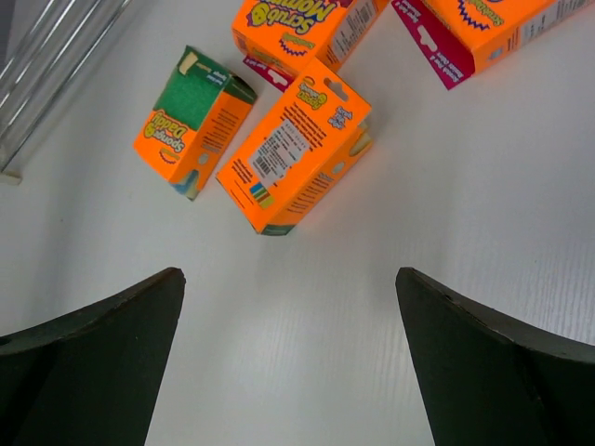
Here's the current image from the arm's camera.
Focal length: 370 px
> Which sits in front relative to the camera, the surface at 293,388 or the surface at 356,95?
The surface at 356,95 sits closer.
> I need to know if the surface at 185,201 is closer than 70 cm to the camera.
yes
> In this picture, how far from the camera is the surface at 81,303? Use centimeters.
Depth: 45.4 cm.
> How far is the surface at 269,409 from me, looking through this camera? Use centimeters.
I'd say 32.6 cm.
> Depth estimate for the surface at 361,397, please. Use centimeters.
It's about 29.2 cm away.
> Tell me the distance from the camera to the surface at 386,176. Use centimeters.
Somewhere near 30.2 cm.
